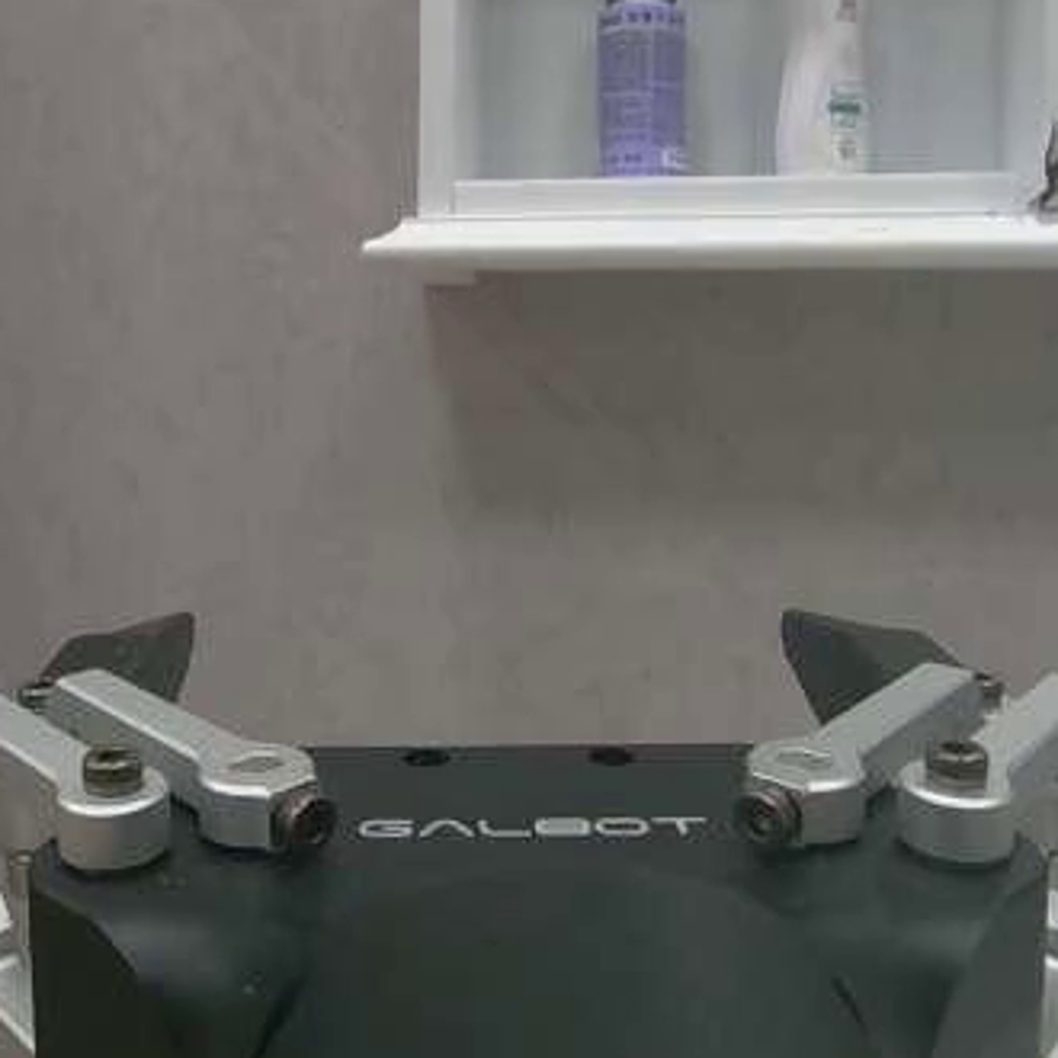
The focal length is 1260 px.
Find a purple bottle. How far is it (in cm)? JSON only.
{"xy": [636, 62], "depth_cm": 61.1}
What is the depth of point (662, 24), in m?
0.611
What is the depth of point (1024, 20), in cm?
57.4
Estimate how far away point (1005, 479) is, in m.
0.629
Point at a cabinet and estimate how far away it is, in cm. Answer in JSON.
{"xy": [905, 242], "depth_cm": 52.9}
